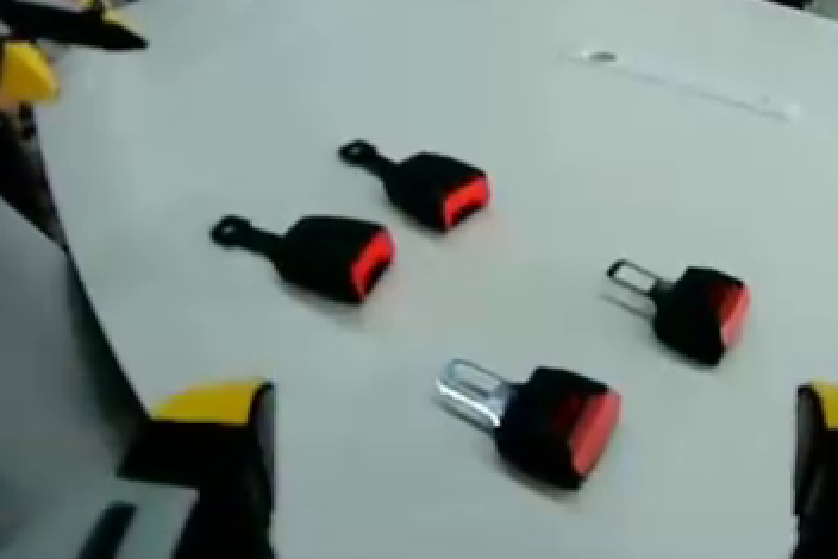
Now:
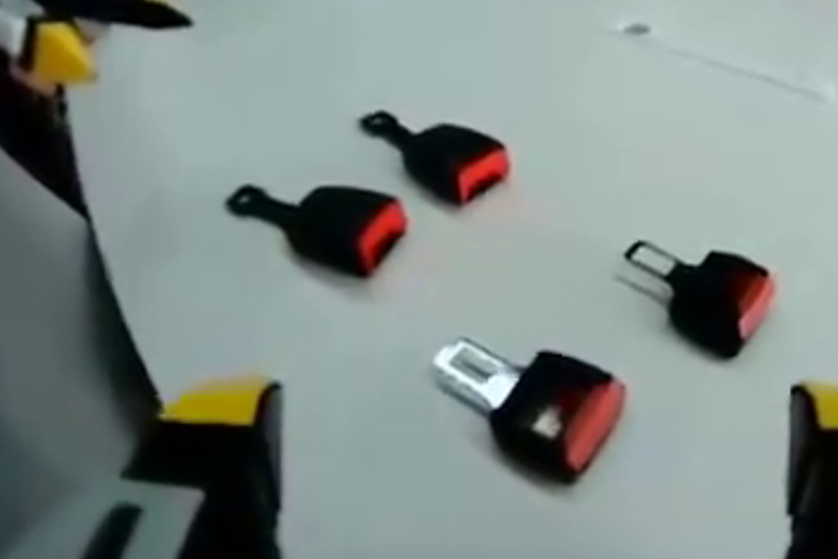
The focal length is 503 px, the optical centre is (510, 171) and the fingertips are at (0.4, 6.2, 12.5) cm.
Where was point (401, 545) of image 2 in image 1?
out of view
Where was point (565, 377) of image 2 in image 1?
[562, 390]
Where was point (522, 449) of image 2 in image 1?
[525, 460]
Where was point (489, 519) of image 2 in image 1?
[497, 529]
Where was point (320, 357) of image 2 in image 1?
[317, 382]
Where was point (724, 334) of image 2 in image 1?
[707, 343]
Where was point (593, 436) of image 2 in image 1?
[594, 444]
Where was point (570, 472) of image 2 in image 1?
[574, 478]
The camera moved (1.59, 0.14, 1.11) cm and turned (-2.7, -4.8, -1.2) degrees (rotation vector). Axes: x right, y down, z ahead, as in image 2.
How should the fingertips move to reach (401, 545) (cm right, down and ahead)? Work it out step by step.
Match in image 1: out of view, so can't triangulate
Estimated depth ≈ 16.4 cm
Right of the camera ≈ -4.6 cm
Down from the camera ≈ 15.7 cm
Offset = (right, down, depth) − fingertips = (-4.6, 15.7, 16.4) − (0.4, 6.2, 12.5) = (-5.0, 9.5, 3.9) cm
Would closing now pinch that exact spot? no
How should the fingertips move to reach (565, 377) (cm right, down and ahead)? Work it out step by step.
Match in image 1: (562, 390)
Lens distortion: small
With the camera's turn undone = (562, 390) rotated by (2.7, 4.8, 1.2) degrees = (599, 366)
Parallax in x = 599 − 565 = 34 px
Pixels from centre = 599 − 510 = 89 px
Depth = (focal length × move right − pixels from centre × move ahead) / parallax = (503 × 1.59 − 89 × 1.11) / 34 = (799.77 − 98.79) / 34 = 700.98 / 34 = 20.6 cm
Right of the camera ≈ 2.4 cm
Down from the camera ≈ 9.0 cm
Offset = (right, down, depth) − fingertips = (2.4, 9.0, 20.6) − (0.4, 6.2, 12.5) = (2.0, 2.8, 8.1) cm
Would closing now pinch that exact spot? no
